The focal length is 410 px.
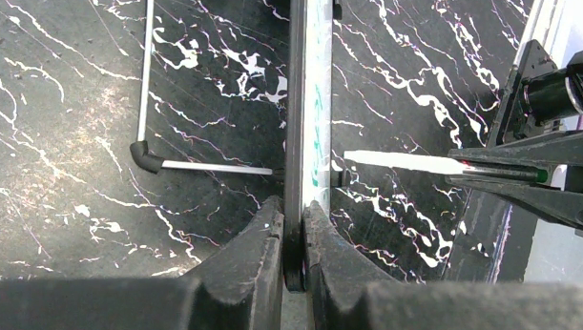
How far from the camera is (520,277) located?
47.5 centimetres

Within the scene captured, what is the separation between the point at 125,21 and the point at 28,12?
59 millimetres

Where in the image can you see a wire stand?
(148, 68)

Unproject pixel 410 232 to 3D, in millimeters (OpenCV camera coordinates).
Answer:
(116, 65, 399)

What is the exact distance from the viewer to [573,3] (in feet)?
2.213

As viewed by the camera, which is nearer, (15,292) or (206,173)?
(15,292)

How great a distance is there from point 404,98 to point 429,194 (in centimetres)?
10.2

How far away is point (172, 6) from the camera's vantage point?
12.30 inches

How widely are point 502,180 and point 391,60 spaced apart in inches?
8.55

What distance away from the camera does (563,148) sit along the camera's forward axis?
0.216 m

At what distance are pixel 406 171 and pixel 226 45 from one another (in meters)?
0.212

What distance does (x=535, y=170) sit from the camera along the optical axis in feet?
0.820

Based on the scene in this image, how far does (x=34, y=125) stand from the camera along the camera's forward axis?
0.834 ft

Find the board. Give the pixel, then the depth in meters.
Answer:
[308,68], 0.136 meters

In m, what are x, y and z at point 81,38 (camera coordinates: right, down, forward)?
(-0.141, -0.085, 0.276)

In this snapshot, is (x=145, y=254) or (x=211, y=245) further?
(x=211, y=245)

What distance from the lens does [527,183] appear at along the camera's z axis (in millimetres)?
240

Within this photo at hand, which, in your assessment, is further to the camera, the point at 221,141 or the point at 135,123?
the point at 221,141

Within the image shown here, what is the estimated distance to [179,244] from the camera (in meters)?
0.287
